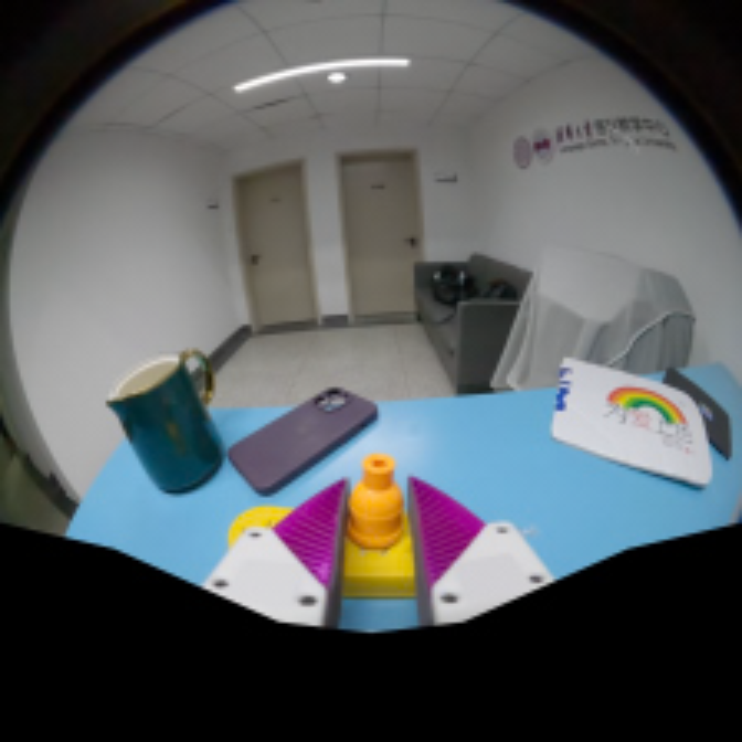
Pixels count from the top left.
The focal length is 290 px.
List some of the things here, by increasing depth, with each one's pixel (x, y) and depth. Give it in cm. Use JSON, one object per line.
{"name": "yellow plastic block", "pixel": [389, 571], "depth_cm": 13.7}
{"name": "yellow round object", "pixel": [260, 515], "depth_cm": 17.8}
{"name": "dark green pitcher", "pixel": [170, 428], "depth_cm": 20.5}
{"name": "purple smartphone", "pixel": [273, 455], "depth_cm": 26.3}
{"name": "grey sofa", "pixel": [468, 346], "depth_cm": 159.4}
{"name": "black bag", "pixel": [501, 289], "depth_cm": 189.9}
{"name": "black bag", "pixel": [452, 283], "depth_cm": 241.4}
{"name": "beige door", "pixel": [379, 193], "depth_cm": 290.2}
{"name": "beige door", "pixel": [273, 223], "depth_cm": 302.2}

